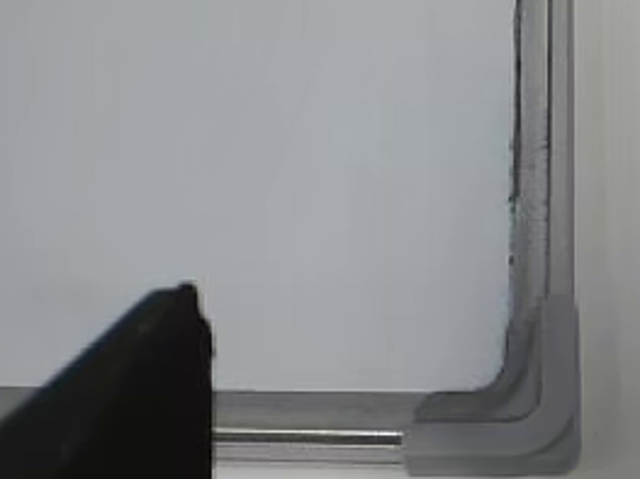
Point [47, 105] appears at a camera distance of 43 centimetres.
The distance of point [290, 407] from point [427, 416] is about 4 centimetres.
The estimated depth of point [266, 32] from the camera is 43 centimetres.
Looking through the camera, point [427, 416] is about 34 centimetres away.
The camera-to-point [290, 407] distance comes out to 36 centimetres.
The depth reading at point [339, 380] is 36 centimetres.
